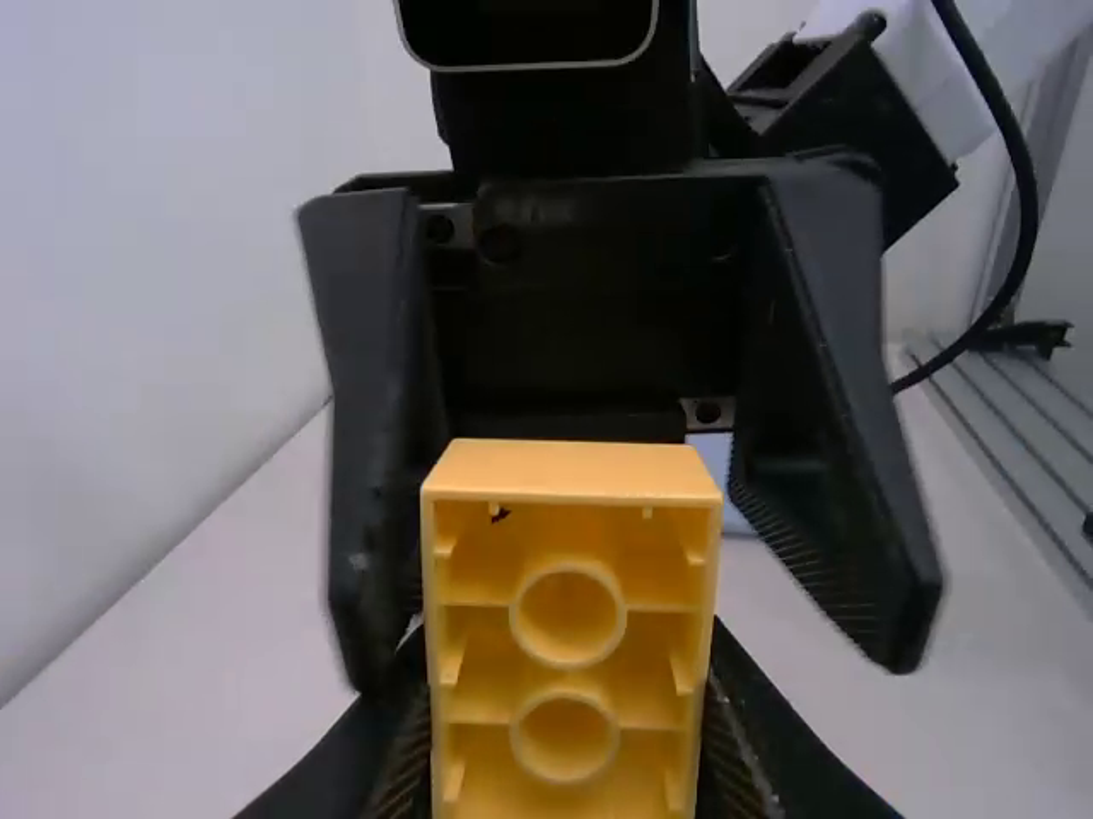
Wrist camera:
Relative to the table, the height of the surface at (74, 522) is six centimetres.
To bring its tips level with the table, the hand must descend twenty-five centimetres.
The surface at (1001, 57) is thirty-three centimetres above the table.
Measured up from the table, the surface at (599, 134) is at thirty-two centimetres.
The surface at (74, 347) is seventeen centimetres above the table.
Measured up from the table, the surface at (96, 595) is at zero centimetres.
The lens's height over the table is thirty-three centimetres.
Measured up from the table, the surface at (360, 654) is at twenty-seven centimetres.
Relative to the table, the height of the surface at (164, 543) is zero centimetres.
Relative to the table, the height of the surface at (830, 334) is thirty centimetres.
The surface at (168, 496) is three centimetres above the table.
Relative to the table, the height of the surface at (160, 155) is twenty-nine centimetres.
